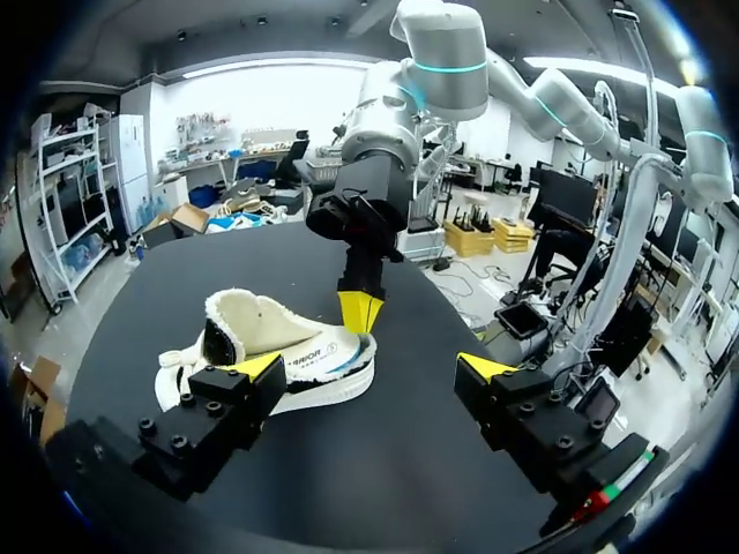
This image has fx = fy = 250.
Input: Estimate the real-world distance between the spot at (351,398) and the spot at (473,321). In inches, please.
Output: 56.8 inches
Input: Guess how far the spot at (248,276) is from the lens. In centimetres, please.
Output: 42.5 centimetres
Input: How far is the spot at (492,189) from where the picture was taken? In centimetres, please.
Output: 537.8 centimetres
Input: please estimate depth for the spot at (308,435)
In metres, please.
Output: 0.198 metres
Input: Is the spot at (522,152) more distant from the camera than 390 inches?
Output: nope
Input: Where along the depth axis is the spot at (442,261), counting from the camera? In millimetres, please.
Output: 2036 millimetres
